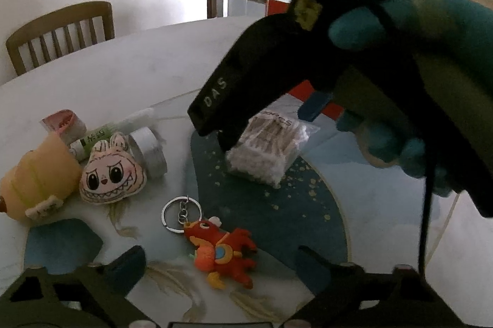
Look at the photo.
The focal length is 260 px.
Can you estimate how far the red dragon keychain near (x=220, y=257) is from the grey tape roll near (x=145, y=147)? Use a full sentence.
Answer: As the crow flies, the grey tape roll near (x=145, y=147) to the red dragon keychain near (x=220, y=257) is 91 mm.
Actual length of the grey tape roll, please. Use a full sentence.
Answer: At its longest, the grey tape roll measures roughly 39 mm.
